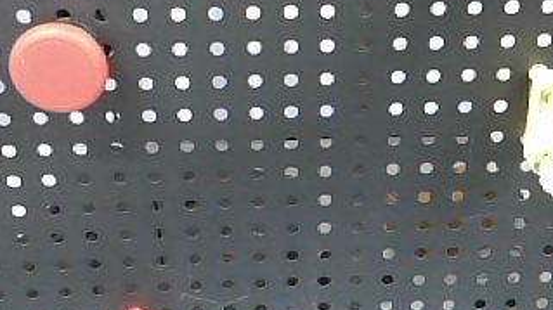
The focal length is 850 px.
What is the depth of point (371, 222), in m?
0.410
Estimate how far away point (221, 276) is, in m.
0.420
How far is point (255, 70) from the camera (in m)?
0.372
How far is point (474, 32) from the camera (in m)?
0.368
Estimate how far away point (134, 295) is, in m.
0.423
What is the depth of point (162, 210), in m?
0.400
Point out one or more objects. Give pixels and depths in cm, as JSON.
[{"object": "black perforated pegboard panel", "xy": [156, 129], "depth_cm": 38.2}]
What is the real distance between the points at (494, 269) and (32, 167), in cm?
22.7
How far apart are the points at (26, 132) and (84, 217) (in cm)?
4.9
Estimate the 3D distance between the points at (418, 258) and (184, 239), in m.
0.114
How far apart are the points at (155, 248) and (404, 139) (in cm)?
13.0
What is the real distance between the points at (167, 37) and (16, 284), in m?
0.151
